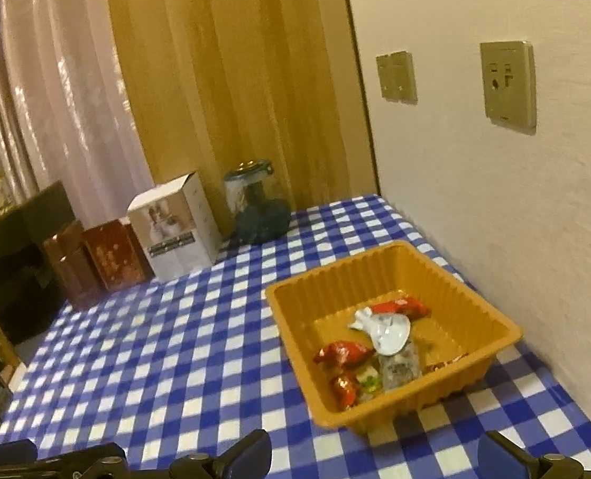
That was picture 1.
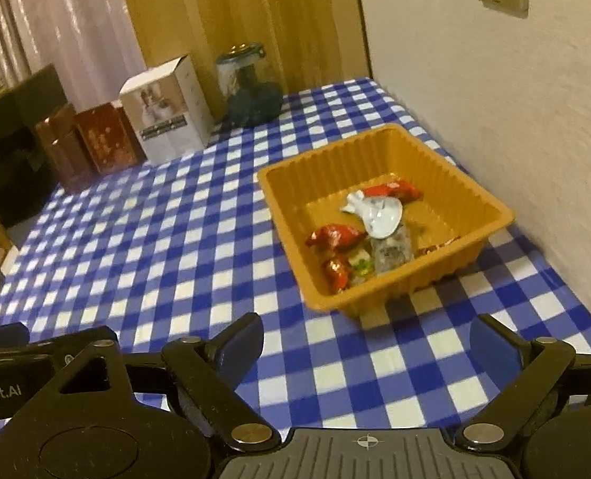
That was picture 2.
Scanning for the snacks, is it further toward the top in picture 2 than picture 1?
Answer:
Yes
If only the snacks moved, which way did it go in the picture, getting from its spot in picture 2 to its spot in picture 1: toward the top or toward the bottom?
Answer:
Toward the bottom
